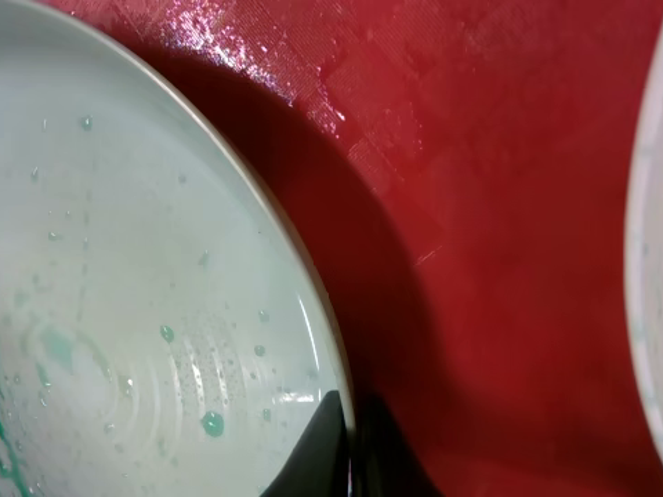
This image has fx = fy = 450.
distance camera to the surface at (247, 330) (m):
0.101
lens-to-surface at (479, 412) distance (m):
0.090
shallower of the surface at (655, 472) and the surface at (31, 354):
surface at (655, 472)
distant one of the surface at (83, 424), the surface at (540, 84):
surface at (83, 424)
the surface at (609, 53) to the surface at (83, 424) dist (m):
0.153
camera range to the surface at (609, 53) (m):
0.070
